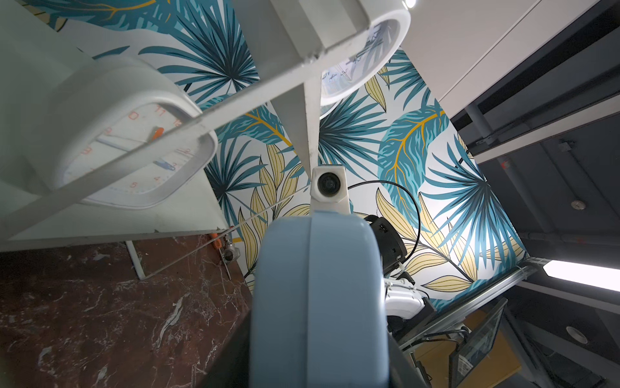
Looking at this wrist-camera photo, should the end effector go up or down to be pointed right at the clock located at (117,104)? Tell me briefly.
Up, as the camera sees it.
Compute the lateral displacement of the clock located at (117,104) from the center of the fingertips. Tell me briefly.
10.2 cm left, approximately.
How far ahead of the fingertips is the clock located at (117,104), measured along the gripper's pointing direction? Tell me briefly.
Roughly 6.0 cm.
